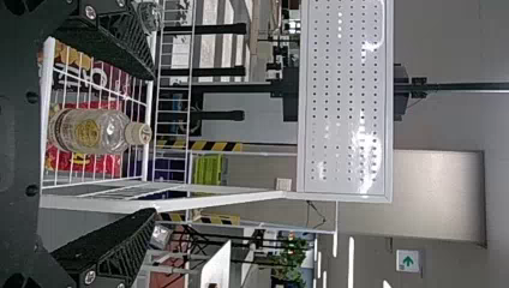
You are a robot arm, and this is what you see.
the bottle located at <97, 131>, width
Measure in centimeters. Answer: 6.0 centimeters.
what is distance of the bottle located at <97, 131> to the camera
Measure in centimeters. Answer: 33.4 centimeters.
